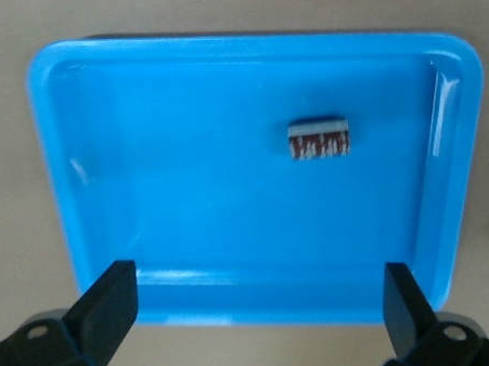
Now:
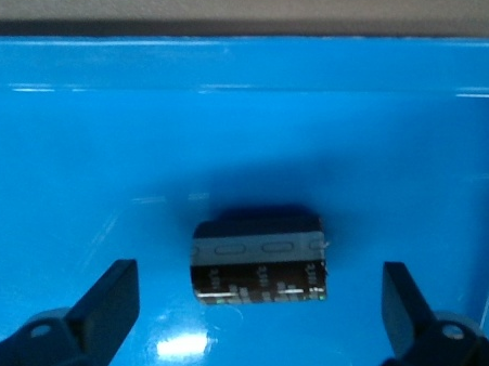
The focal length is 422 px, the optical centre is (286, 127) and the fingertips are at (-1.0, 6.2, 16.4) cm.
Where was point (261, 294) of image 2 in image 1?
[321, 148]
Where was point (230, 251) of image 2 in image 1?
[306, 129]
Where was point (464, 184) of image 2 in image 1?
[405, 101]
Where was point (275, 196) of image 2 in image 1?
[322, 109]
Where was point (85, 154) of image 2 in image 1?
[230, 91]
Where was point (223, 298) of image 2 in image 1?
[303, 152]
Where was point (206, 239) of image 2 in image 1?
[294, 126]
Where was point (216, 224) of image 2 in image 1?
[298, 120]
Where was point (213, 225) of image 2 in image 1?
[297, 120]
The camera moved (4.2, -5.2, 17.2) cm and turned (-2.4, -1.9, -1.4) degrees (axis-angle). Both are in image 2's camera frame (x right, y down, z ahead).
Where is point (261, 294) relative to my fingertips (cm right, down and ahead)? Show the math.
Same point in image 1: (321, 148)
Lens distortion: small
Corrected for the turn = (321, 148) rotated by (2.4, 1.9, 1.4) degrees = (335, 131)
Disparity in y = 131 − 294 = -163 px
Pixels from centre = 131 − 127 = 4 px
Depth = (focal length × move down − pixels from centre × move ahead) / disparity = (422 × (-5.2) − 4 × 17.2) / (-163) = (-2194.4 − 68.8) / (-163) = -2263.2 / (-163) = 13.9 cm
Right of the camera = (x − centre x) × depth / focal length = (261 − 286) × 13.9 / 422 = -0.8 cm
Down from the camera = (y − centre y) × depth / focal length = (294 − 127) × 13.9 / 422 = 5.5 cm
From the fingertips = (right, down, depth) − fingertips = (-0.8, 5.5, 13.9) − (-1.0, 6.2, 16.4) = (0.2, -0.7, -2.5) cm
Between the fingers? yes
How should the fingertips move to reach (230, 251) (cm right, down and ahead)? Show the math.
Same point in image 1: (306, 129)
Lens distortion: small
Corrected for the turn = (306, 129) rotated by (2.4, 1.9, 1.4) degrees = (320, 112)
Disparity in y = 112 − 251 = -139 px
Pixels from centre = 112 − 127 = -15 px
Depth = (focal length × move down − pixels from centre × move ahead) / disparity = (422 × (-5.2) − (-15) × 17.2) / (-139) = (-2194.4 − (-258)) / (-139) = -1936.4 / (-139) = 13.9 cm
Right of the camera = (x − centre x) × depth / focal length = (230 − 286) × 13.9 / 422 = -1.8 cm
Down from the camera = (y − centre y) × depth / focal length = (251 − 127) × 13.9 / 422 = 4.1 cm
From the fingertips = (right, down, depth) − fingertips = (-1.8, 4.1, 13.9) − (-1.0, 6.2, 16.4) = (-0.8, -2.1, -2.5) cm
Between the fingers? no
